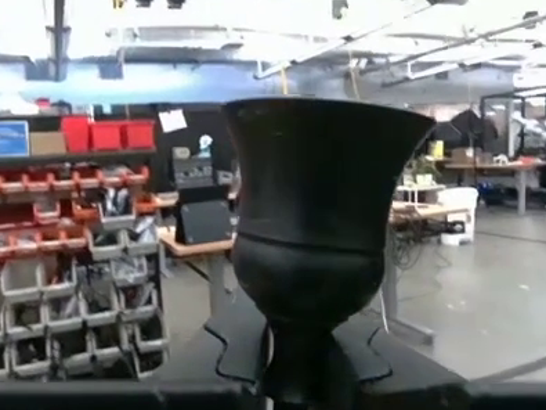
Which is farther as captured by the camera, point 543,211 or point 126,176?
point 543,211

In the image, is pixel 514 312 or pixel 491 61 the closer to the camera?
pixel 514 312

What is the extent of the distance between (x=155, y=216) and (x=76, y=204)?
35.7 cm

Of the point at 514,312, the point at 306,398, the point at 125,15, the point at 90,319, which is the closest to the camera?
the point at 306,398

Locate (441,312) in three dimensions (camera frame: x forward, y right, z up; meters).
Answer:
(3.213, 1.158, -0.744)

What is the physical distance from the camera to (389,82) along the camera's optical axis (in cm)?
564.3

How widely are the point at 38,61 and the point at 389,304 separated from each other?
14.418ft

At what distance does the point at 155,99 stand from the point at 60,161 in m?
3.37

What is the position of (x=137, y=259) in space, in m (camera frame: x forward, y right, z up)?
(1.996, -0.620, -0.249)

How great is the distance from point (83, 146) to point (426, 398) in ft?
6.74

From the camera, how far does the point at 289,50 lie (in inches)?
205.29

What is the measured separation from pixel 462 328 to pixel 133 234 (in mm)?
2142

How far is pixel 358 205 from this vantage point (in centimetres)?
7.6

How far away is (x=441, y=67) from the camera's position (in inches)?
222.35

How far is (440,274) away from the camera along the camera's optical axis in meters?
4.05

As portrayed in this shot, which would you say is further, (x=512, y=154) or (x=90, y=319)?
(x=512, y=154)

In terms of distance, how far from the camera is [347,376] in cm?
6.2

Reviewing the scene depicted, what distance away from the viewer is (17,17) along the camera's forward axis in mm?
3950

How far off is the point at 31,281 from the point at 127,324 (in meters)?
0.47

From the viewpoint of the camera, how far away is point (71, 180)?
6.214 ft

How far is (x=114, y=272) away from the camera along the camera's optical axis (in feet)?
6.46

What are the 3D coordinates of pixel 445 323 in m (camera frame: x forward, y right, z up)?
(3.028, 1.119, -0.773)

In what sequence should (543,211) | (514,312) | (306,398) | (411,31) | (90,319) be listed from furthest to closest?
(543,211), (411,31), (514,312), (90,319), (306,398)
